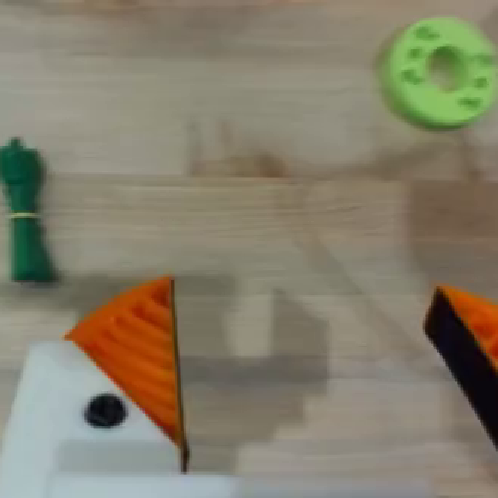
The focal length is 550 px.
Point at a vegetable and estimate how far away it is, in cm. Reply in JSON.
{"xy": [23, 229], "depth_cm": 38.2}
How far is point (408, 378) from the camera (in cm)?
43.2
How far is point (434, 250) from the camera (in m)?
0.44
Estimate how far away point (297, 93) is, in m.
0.44
